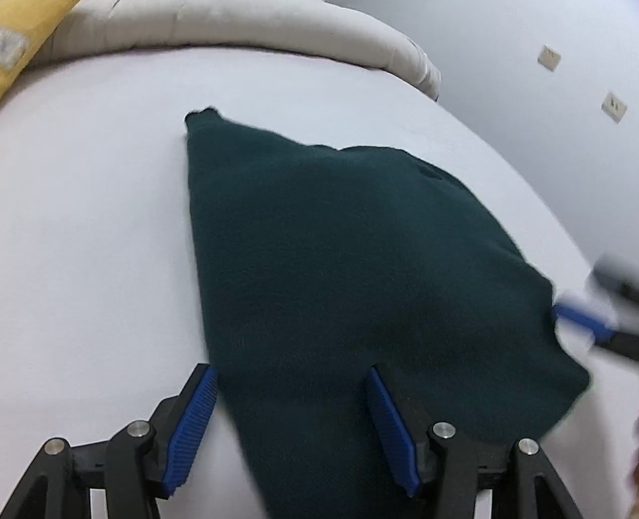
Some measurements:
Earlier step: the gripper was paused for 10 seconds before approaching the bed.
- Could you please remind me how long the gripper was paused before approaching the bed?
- 10 seconds
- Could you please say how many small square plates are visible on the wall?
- Two square plates
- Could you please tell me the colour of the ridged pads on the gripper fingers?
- The ridged pads are blue.
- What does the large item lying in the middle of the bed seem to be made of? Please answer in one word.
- Fabric
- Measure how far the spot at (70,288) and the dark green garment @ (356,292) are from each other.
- approximately 0.174 m
